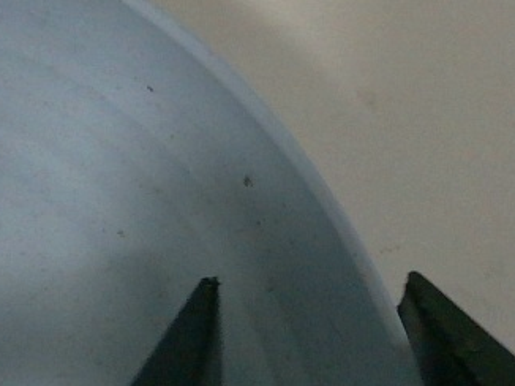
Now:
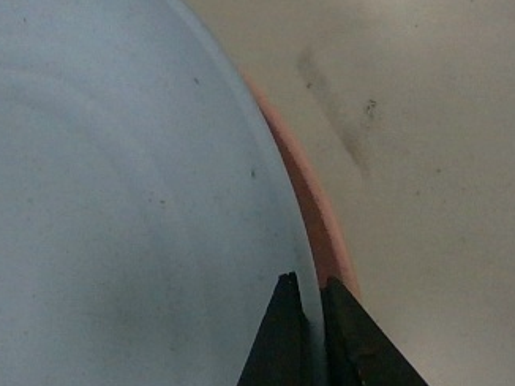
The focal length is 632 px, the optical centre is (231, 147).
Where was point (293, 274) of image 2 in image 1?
on the gripper
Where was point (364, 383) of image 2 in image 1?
on the gripper
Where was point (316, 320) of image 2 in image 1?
on the gripper
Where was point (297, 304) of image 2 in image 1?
on the gripper
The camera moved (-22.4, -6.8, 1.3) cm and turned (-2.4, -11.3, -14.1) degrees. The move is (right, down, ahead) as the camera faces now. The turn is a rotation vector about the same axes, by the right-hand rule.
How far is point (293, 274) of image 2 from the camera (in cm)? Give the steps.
Match in image 1: it moves with the camera, so can't triangulate
Depth ≈ 9.4 cm
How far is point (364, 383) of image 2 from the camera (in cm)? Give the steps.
Match in image 1: it moves with the camera, so can't triangulate
Depth ≈ 7.4 cm
